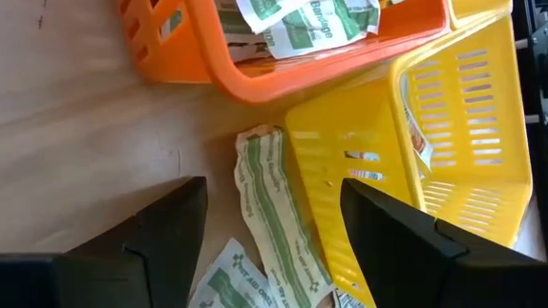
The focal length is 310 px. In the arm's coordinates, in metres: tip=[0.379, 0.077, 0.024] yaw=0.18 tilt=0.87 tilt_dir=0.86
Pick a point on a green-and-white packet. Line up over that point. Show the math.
Green-and-white packet: at (298, 277)
Spot straight below the gripper: (247, 192)
Error right in the picture: about 0.028 m
Error up in the picture: about -0.037 m
Picture right, in the arm's axes = (cos(yaw), sin(yaw)) = (cos(0.18), sin(0.18)) = (0.984, 0.179)
Picture up, in the arm's axes = (-sin(yaw), cos(yaw)) = (-0.179, 0.984)
Move = error right * picture right + error up * picture up = 0.028 * (0.984, 0.179) + (-0.037) * (-0.179, 0.984) = (0.034, -0.031) m
New position = tip + move = (0.379, 0.077) + (0.034, -0.031) = (0.413, 0.046) m
Distance to move = sqrt(0.034^2 + (-0.031)^2) = 0.046 m
Lined up before the move (within 0.02 m)? 0.046 >= 0.02, so no
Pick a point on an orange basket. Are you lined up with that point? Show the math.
Orange basket: at (186, 58)
Spot straight below the gripper: (247, 192)
Error right in the picture: about -0.049 m
Error up in the picture: about 0.029 m
Picture right, in the arm's axes = (cos(yaw), sin(yaw)) = (cos(0.18), sin(0.18)) = (0.984, 0.179)
Picture up, in the arm's axes = (-sin(yaw), cos(yaw)) = (-0.179, 0.984)
Move = error right * picture right + error up * picture up = -0.049 * (0.984, 0.179) + 0.029 * (-0.179, 0.984) = (-0.053, 0.020) m
New position = tip + move = (0.379, 0.077) + (-0.053, 0.020) = (0.326, 0.097) m
Distance to move = sqrt((-0.053)^2 + 0.020^2) = 0.057 m
Lined up (within 0.02 m)? 0.057 >= 0.02, so no
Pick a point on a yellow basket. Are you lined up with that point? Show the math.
Yellow basket: at (459, 70)
Spot straight below the gripper: (247, 192)
Error right in the picture: about 0.137 m
Error up in the picture: about 0.073 m
Picture right, in the arm's axes = (cos(yaw), sin(yaw)) = (cos(0.18), sin(0.18)) = (0.984, 0.179)
Picture up, in the arm's axes = (-sin(yaw), cos(yaw)) = (-0.179, 0.984)
Move = error right * picture right + error up * picture up = 0.137 * (0.984, 0.179) + 0.073 * (-0.179, 0.984) = (0.122, 0.096) m
New position = tip + move = (0.379, 0.077) + (0.122, 0.096) = (0.501, 0.173) m
Distance to move = sqrt(0.122^2 + 0.096^2) = 0.155 m
Lined up (within 0.02 m)? 0.155 >= 0.02, so no
